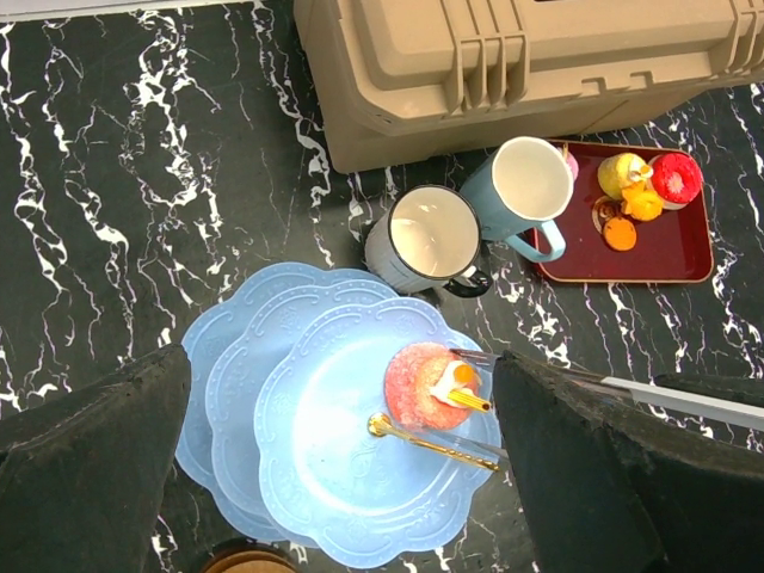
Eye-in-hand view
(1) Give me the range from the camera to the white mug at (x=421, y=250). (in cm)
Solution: 46.0
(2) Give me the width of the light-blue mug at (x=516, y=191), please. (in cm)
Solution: 8.9
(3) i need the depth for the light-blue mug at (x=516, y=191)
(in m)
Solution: 0.473
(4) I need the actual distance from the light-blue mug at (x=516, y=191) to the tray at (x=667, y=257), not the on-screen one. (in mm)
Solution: 286
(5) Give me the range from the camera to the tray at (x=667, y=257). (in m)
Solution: 0.626
